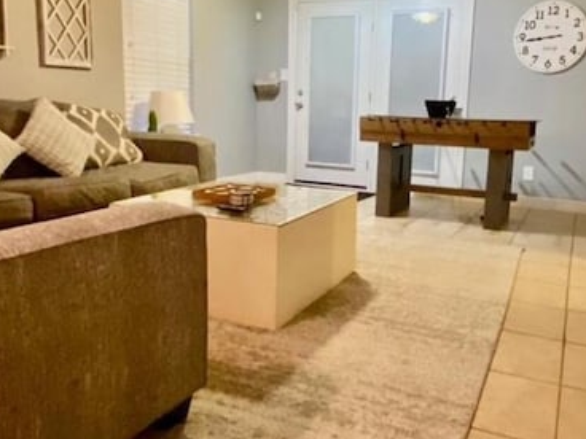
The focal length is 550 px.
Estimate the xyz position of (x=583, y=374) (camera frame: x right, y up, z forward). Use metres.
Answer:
(1.02, -0.54, 1.87)

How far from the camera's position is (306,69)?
588cm

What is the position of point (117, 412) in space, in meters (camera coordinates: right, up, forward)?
(-0.40, -0.44, 1.33)

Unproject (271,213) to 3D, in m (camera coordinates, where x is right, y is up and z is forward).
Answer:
(-0.09, 0.03, 2.35)

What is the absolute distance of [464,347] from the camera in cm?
207

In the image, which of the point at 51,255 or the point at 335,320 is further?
the point at 335,320

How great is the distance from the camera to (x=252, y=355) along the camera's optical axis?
6.65 ft

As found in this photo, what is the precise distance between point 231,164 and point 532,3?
11.1 feet

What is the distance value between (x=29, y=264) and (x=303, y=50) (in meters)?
5.19

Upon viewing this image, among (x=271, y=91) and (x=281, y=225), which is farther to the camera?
(x=271, y=91)

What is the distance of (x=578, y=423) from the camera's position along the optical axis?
1.59 metres

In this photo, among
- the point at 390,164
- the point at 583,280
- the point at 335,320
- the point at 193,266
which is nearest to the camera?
the point at 193,266

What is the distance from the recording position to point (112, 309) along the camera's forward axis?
1264 millimetres

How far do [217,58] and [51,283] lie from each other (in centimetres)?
473

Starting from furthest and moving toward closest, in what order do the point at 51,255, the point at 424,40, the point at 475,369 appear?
the point at 424,40, the point at 475,369, the point at 51,255

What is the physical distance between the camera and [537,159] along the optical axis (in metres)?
4.85

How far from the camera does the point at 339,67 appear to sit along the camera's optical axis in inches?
225

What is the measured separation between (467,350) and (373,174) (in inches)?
147

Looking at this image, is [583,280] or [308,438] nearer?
[308,438]

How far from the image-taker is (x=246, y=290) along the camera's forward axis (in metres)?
2.27

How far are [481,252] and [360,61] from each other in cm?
293

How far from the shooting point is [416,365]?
6.37 feet

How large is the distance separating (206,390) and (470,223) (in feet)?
9.37
